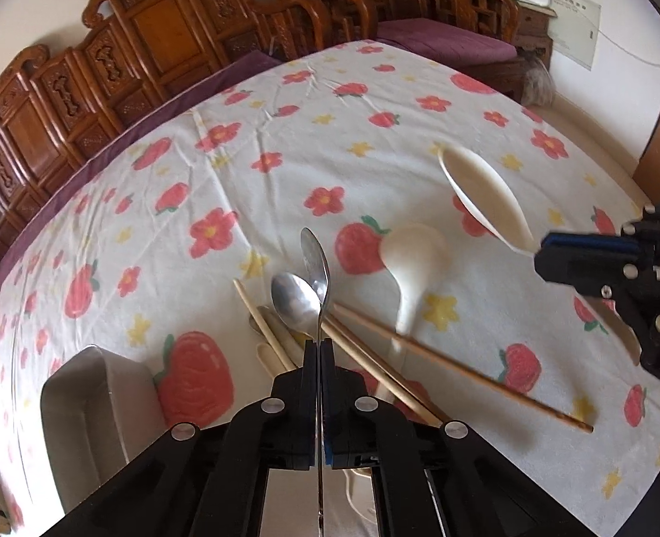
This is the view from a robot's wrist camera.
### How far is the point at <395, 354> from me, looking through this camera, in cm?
Roughly 17.2 centimetres.

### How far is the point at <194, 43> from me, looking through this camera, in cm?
Roughly 73.7 centimetres.

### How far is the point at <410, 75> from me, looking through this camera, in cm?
Roughly 35.5 centimetres.

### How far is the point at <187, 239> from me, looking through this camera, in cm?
Roughly 25.6 centimetres.

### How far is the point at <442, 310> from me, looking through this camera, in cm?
Roughly 18.2 centimetres.

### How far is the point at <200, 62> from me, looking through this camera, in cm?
Roughly 79.8 centimetres.

